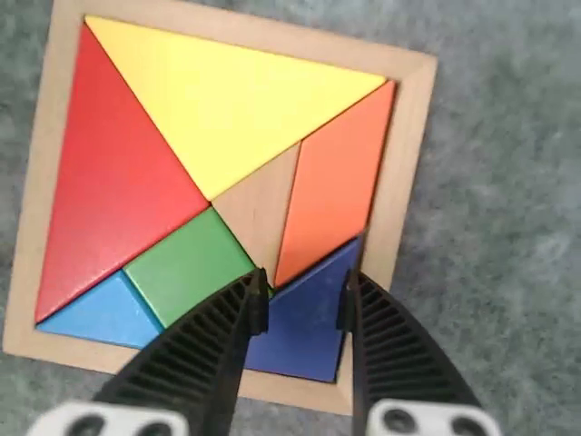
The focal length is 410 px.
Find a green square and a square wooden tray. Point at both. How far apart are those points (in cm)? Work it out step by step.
Green square: at (186, 263), depth: about 13.3 cm
Square wooden tray: at (413, 136), depth: about 13.3 cm
Difference in the image plane: about 8.4 cm
Depth difference = 13.3 - 13.3 = 0.0 cm
Straight-line distance = sqrt(difference in the image plane^2 + depth difference^2) = sqrt(8.4^2 + 0.0^2) = 8.4 cm
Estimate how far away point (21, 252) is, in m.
0.135
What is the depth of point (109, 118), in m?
0.132
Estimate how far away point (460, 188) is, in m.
0.143
